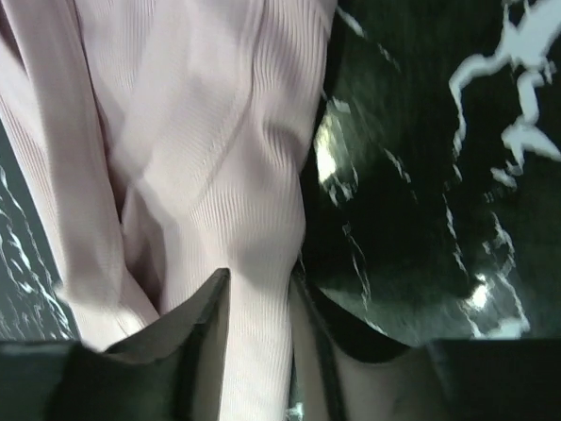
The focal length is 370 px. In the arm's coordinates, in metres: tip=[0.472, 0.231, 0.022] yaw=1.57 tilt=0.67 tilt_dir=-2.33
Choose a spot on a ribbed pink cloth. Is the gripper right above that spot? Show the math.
Ribbed pink cloth: pixel (157, 114)
Where the gripper would land: (259, 274)
Error right in the picture ≈ -0.045 m
Error up in the picture ≈ 0.061 m
Picture right, in the arm's axes = (cos(yaw), sin(yaw)) = (cos(1.57), sin(1.57)) = (0.001, 1.000)
Picture up, in the arm's axes = (-sin(yaw), cos(yaw)) = (-1.000, 0.001)
Move = error right × picture right + error up × picture up = -0.045 × (0.001, 1.000) + 0.061 × (-1.000, 0.001) = (-0.061, -0.045) m
Goal = tip + move = (0.472, 0.231) + (-0.061, -0.045) = (0.411, 0.186) m
Length of the move = √((-0.061)² + (-0.045)²) = 0.076 m
Lined up (within 0.02 m)? 0.076 ≥ 0.02, so no
